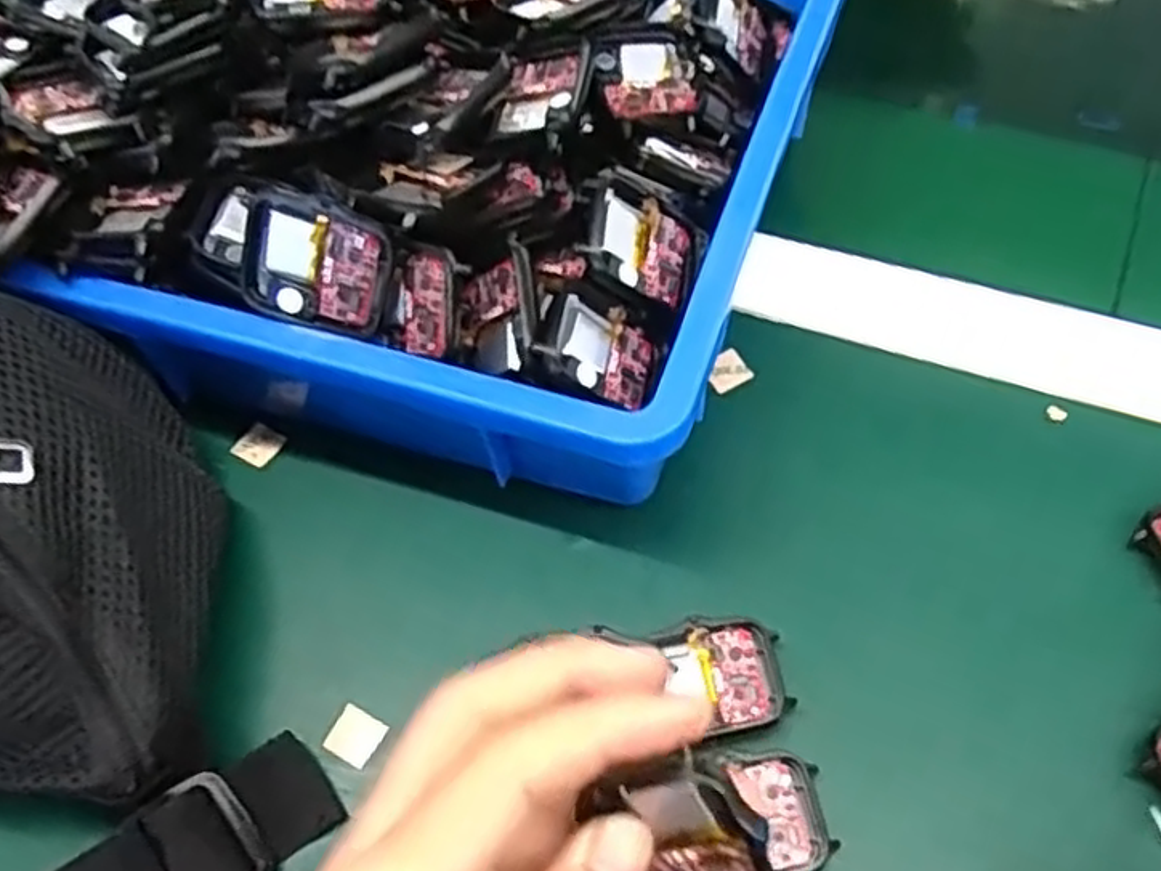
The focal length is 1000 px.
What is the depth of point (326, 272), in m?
0.298
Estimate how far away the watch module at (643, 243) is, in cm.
31.9
